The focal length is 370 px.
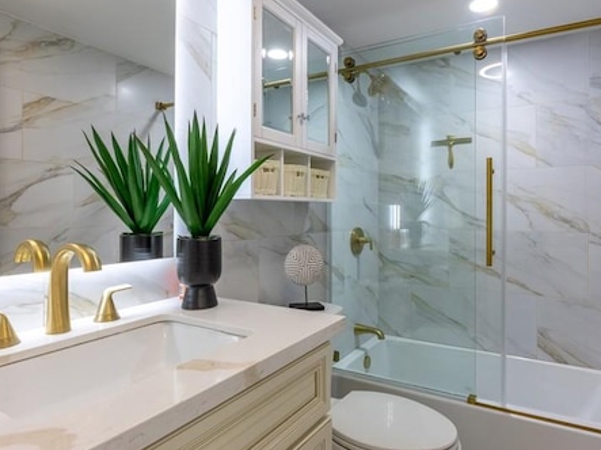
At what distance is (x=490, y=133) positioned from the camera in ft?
7.21

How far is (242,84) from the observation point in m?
1.37

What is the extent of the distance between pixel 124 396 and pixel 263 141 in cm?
96

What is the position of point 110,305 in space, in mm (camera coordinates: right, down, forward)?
(-497, 214, 1082)

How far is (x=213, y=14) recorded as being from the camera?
4.72ft

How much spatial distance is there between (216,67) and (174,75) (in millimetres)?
181

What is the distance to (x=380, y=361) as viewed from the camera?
2.14 meters

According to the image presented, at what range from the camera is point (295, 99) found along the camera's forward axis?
5.03 ft

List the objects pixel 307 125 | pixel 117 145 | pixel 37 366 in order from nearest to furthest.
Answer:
pixel 37 366 → pixel 117 145 → pixel 307 125

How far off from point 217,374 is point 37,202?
2.23 ft

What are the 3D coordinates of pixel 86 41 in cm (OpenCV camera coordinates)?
(-58, -51, 109)

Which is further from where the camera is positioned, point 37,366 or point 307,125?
point 307,125

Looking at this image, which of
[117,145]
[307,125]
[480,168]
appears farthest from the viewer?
[480,168]

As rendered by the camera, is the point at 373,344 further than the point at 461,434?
Yes

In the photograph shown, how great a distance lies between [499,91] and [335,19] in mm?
1057

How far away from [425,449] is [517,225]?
5.28ft

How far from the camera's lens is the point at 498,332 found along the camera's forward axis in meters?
2.18

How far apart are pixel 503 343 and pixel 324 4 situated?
2.08 m

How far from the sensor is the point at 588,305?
203cm

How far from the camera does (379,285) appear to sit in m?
2.32

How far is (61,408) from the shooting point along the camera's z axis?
2.82 ft

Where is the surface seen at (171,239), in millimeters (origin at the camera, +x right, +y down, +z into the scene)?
(-429, 46, 1349)

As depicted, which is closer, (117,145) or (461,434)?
(117,145)
